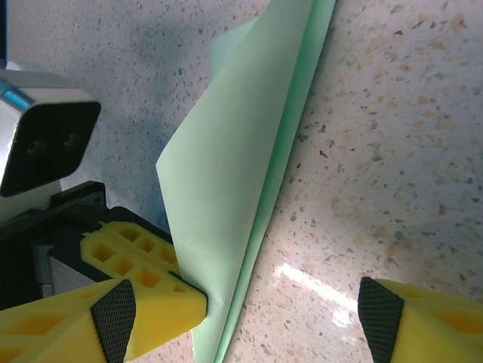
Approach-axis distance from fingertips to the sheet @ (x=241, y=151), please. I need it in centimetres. 4.1 centimetres more.
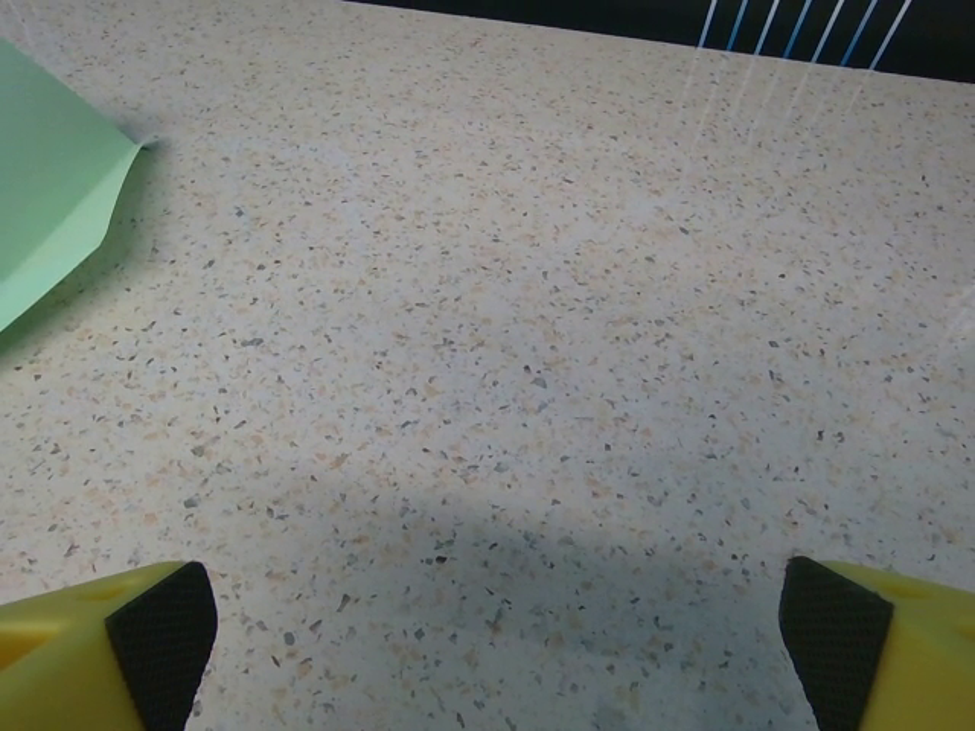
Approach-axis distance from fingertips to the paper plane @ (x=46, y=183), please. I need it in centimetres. 17.9 centimetres more.
